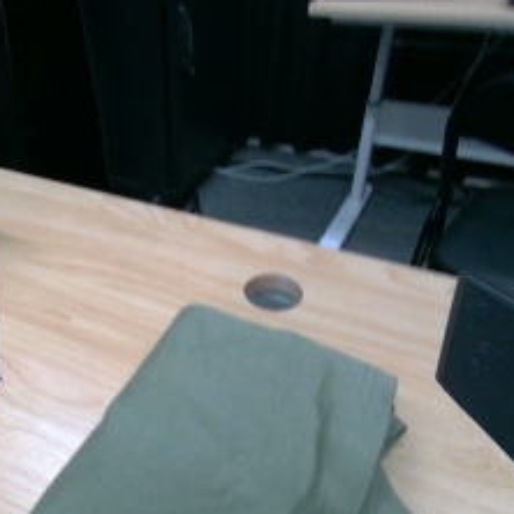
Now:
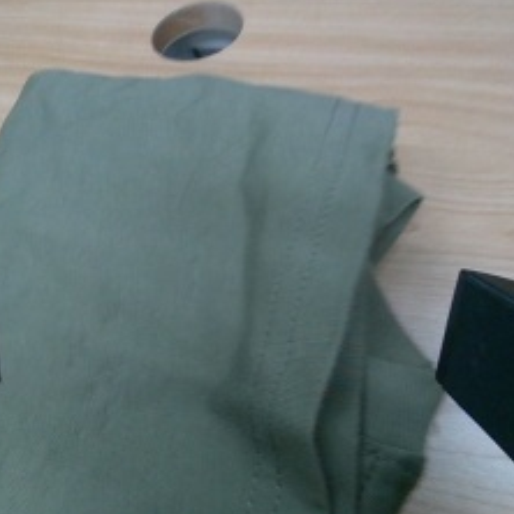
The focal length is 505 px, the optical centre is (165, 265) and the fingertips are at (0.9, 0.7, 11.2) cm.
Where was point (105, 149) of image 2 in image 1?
[237, 361]
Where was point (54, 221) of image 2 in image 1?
[204, 394]
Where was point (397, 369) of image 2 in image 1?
[391, 509]
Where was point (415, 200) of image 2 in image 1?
[403, 428]
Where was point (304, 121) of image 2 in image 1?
[351, 373]
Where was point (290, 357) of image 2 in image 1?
[343, 490]
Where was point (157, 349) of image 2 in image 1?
[263, 477]
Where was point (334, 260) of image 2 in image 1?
[366, 447]
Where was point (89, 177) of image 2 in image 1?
[227, 374]
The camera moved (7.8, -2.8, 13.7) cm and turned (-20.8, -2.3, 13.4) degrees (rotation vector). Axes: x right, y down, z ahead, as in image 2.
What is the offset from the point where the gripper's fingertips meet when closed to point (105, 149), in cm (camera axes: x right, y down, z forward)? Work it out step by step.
Match in image 1: (237, 361)
Lens distortion: small
With the camera's turn undone = (237, 361) rotated by (20.8, 2.3, -13.4) degrees = (257, 155)
Parallax in x = 257 - 105 = 152 px
Pixels from centre = 257 - 165 = 92 px
Depth = (focal length · move right - pixels from centre · move ahead) / parallax = (505 · 7.8 - 92 · 13.7) / 152 = (3939 - 1260.4) / 152 = 2678.6 / 152 = 17.6 cm
Right of the camera = (x - centre x) · depth / focal length = (105 - 165) · 17.6 / 505 = -2.1 cm
Down from the camera = (y - centre y) · depth / focal length = (149 - 265) · 17.6 / 505 = -4.0 cm
Offset = (right, down, depth) - fingertips = (-2.1, -4.0, 17.6) - (0.9, 0.7, 11.2) = (-3.0, -4.7, 6.4) cm
Would the fingertips close on that exact spot? no
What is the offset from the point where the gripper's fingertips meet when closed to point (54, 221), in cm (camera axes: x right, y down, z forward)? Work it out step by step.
Match in image 1: (204, 394)
Lens distortion: small
With the camera's turn undone = (204, 394) rotated by (20.8, 2.3, -13.4) degrees = (231, 195)
Parallax in x = 231 - 54 = 177 px
Pixels from centre = 231 - 165 = 66 px
Depth = (focal length · move right - pixels from centre · move ahead) / parallax = (505 · 7.8 - 66 · 13.7) / 177 = (3939 - 904.2) / 177 = 3034.8 / 177 = 17.1 cm
Right of the camera = (x - centre x) · depth / focal length = (54 - 165) · 17.1 / 505 = -3.8 cm
Down from the camera = (y - centre y) · depth / focal length = (221 - 265) · 17.1 / 505 = -1.5 cm
Offset = (right, down, depth) - fingertips = (-3.8, -1.5, 17.1) - (0.9, 0.7, 11.2) = (-4.7, -2.2, 5.9) cm
Would the fingertips close on that exact spot? no
